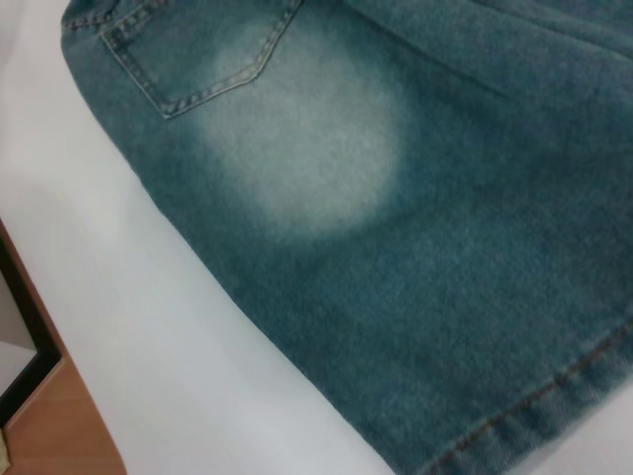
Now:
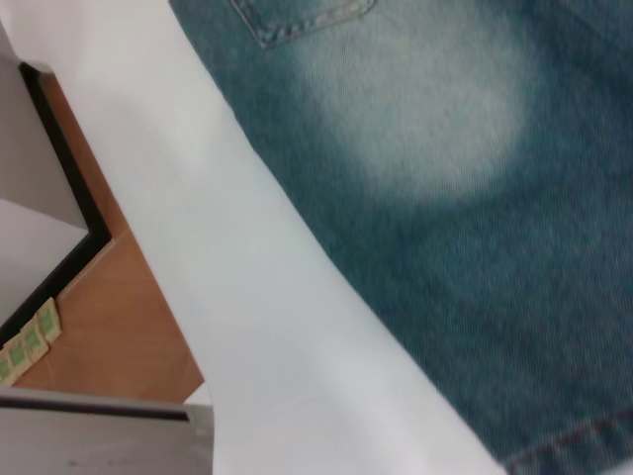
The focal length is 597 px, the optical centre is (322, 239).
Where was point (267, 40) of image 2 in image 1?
[169, 112]
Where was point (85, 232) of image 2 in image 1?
[33, 353]
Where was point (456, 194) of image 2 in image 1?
[347, 225]
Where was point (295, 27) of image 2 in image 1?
[194, 97]
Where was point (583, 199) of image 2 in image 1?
[457, 212]
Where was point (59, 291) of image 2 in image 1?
[7, 420]
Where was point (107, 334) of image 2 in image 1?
[58, 460]
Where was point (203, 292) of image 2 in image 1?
[113, 358]
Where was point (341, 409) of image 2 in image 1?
[253, 454]
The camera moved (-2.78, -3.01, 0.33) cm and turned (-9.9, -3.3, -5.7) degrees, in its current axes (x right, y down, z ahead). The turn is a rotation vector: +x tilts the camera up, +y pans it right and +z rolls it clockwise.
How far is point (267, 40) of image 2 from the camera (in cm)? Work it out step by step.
In image 1: (169, 112)
Lens distortion: small
Without the rotation = (169, 112) rotated by (9.9, 3.3, 5.7) degrees = (217, -12)
Shift in y = -12 − 40 = -52 px
Pixels from centre = -12 − 239 = -251 px
Depth = (focal length × move down − pixels from centre × move ahead) / shift = (597 × (-3.01) − (-251) × 0.33) / (-52) = (-1796.97 − (-82.83)) / (-52) = -1714.14 / (-52) = 33.0 cm
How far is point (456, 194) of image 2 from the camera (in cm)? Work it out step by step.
In image 1: (347, 225)
Lens distortion: small
Without the rotation = (347, 225) rotated by (9.9, 3.3, 5.7) degrees = (389, 125)
Shift in y = 125 − 194 = -69 px
Pixels from centre = 125 − 239 = -114 px
Depth = (focal length × move down − pixels from centre × move ahead) / shift = (597 × (-3.01) − (-114) × 0.33) / (-69) = (-1796.97 − (-37.62)) / (-69) = -1759.35 / (-69) = 25.5 cm
